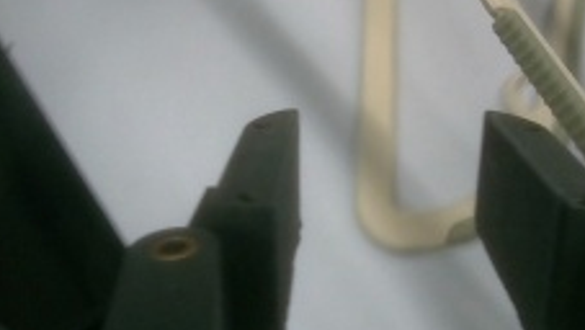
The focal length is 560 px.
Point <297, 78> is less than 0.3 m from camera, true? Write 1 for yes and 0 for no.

1

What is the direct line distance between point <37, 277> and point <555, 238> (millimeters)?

188

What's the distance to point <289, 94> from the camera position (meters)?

0.208

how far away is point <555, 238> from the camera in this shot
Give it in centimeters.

7.2

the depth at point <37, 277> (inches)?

8.3

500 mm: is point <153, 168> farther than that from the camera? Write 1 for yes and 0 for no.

0

